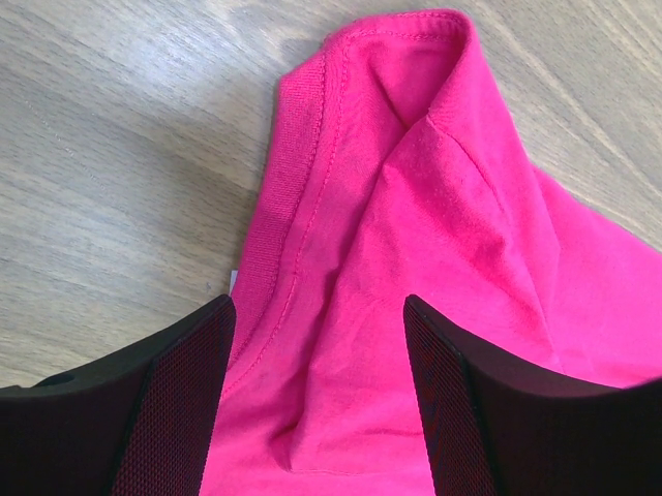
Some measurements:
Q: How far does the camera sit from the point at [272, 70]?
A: 0.161 m
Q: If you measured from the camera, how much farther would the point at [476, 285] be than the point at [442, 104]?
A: 0.045 m
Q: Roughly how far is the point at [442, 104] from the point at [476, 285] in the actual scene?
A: 0.094 m
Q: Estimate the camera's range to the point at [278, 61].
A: 0.161 m
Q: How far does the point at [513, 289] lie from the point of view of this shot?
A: 0.209 m
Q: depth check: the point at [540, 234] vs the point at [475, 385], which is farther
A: the point at [540, 234]
